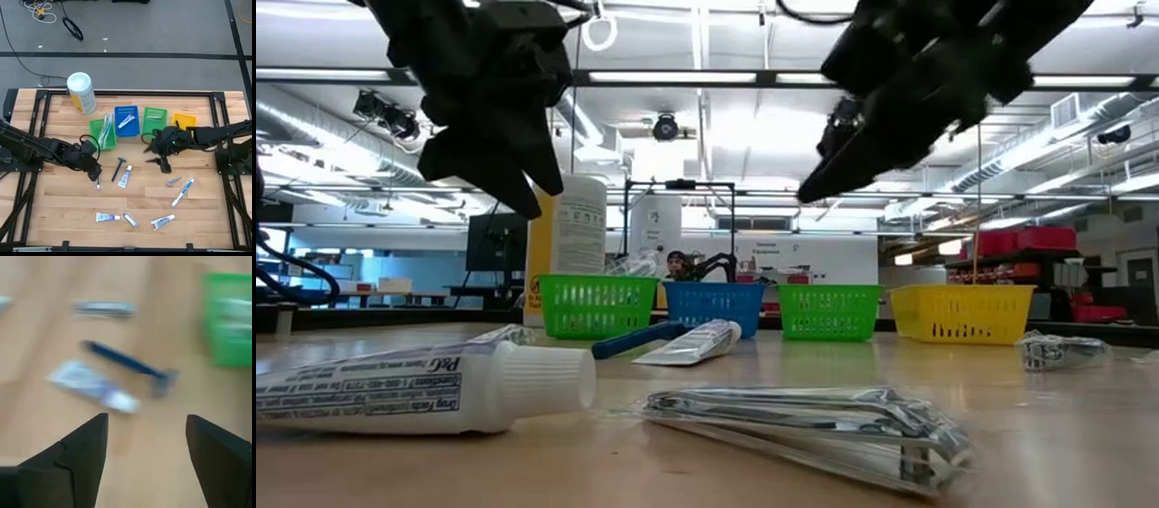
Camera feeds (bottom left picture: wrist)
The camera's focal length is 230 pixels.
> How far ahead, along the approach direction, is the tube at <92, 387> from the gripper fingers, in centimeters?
12 cm.
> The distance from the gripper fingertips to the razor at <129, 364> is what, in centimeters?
15 cm.
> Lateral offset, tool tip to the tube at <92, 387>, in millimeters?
Left: 51 mm.
